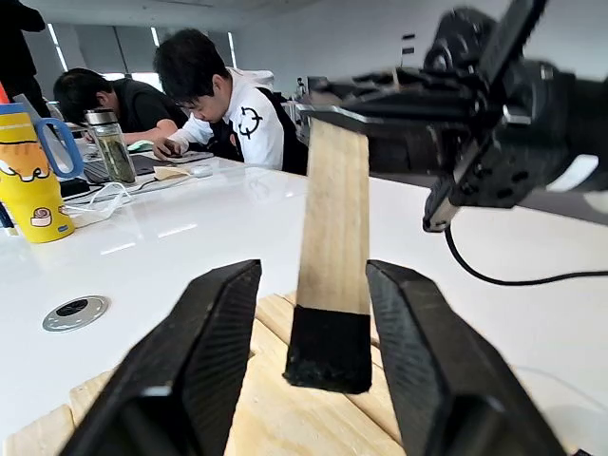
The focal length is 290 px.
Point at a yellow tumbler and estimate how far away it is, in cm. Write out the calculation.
Location: (30, 192)
Edges: (41, 119), (41, 241)
Size in the image = 241 - 119 = 122 px
Actual size ≈ 19.7 cm
Distance from the camera = focal length · actual size / size in the image = 290 · 19.7 / 122 = 46.8 cm
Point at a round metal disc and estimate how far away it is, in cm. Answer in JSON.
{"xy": [74, 313], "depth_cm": 29.8}
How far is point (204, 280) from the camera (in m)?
0.08
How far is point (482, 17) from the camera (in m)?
0.16
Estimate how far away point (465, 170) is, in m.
0.15
